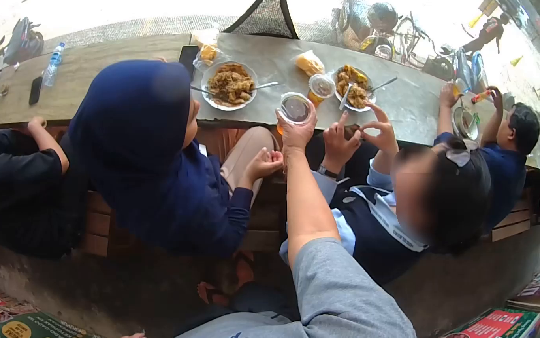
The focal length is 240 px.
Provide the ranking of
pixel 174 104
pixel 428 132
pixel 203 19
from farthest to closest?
pixel 428 132 > pixel 203 19 > pixel 174 104

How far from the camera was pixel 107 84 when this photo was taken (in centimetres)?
28.2

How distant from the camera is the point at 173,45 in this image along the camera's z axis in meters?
0.842

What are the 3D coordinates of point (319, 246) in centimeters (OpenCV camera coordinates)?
(8.1, 12.3, 37.3)

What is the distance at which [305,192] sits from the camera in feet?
1.677

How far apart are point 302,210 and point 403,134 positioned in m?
0.722

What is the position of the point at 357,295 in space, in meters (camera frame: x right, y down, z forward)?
(0.104, 0.142, 0.238)

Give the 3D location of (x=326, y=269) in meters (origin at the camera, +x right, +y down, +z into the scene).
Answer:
(0.079, 0.134, 0.302)

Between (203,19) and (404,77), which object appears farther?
(404,77)

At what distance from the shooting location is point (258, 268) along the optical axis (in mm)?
1338

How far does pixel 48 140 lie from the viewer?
620mm

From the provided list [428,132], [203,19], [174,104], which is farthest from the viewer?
[428,132]

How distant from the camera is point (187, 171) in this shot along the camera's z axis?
0.496 m

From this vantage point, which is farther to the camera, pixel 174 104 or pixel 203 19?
pixel 203 19

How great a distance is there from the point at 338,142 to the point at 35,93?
1.342 metres

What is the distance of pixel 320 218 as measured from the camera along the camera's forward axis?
1.511ft

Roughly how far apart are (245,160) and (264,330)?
0.578 m

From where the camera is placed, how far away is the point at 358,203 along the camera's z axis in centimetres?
65.6

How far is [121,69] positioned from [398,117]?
103.3cm

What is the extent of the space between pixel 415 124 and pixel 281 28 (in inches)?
28.12

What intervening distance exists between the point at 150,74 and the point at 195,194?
0.270 metres

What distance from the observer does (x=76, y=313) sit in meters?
1.139

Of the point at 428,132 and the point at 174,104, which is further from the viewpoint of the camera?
the point at 428,132
